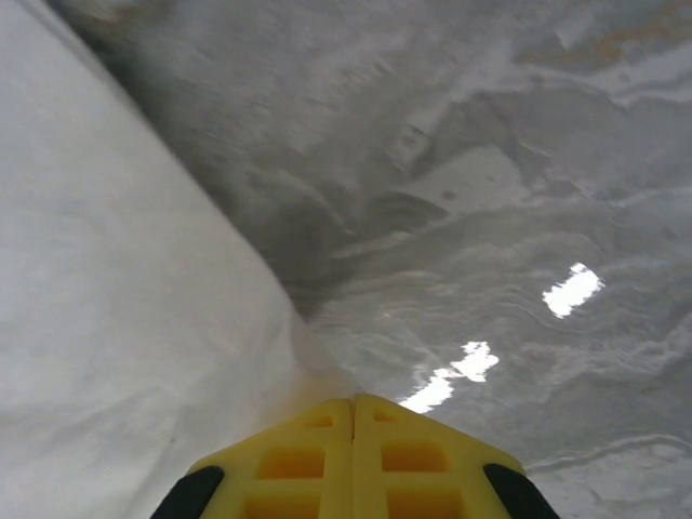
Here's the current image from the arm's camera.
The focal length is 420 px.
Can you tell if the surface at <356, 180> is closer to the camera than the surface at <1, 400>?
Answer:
Yep.
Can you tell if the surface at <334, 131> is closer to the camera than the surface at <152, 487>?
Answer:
Yep.
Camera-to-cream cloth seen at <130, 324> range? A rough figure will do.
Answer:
143 mm.
